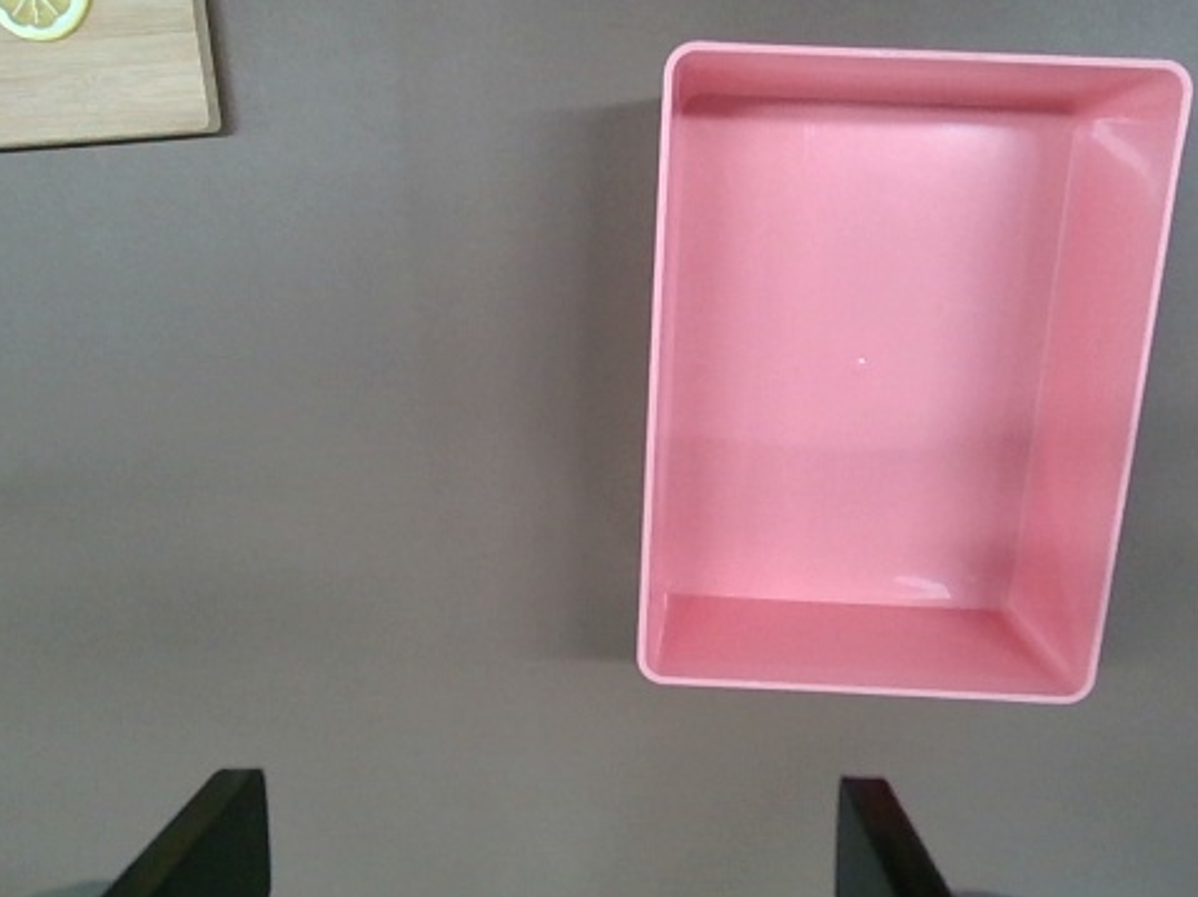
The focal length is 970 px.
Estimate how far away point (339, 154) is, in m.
0.56
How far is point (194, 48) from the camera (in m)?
0.53
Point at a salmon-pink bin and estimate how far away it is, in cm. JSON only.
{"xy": [911, 239], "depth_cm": 55.4}
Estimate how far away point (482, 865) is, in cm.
65.9
